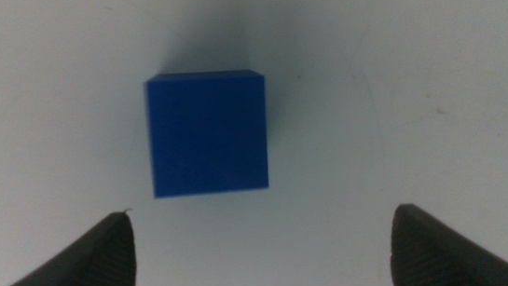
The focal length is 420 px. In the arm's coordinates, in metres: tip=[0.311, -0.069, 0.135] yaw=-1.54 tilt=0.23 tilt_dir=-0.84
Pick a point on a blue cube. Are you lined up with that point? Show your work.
Blue cube: at (207, 133)
Going straight down, the gripper lands at: (232, 174)
Error right in the image ≈ -0.009 m
Error up in the image ≈ 0.018 m
Image right, in the arm's axes = (cos(yaw), sin(yaw)) = (cos(-1.54), sin(-1.54)) = (0.031, -1.000)
Image up, in the arm's axes = (-sin(yaw), cos(yaw)) = (1.000, 0.031)
Move = error right * image right + error up * image up = -0.009 * (0.031, -1.000) + 0.018 * (1.000, 0.031) = (0.018, 0.010) m
New position = tip + move = (0.311, -0.069) + (0.018, 0.010) = (0.329, -0.059) m
Length of the move = sqrt(0.018^2 + 0.010^2) = 0.021 m
Lined up (within 0.02 m)? 0.021 >= 0.02, so no
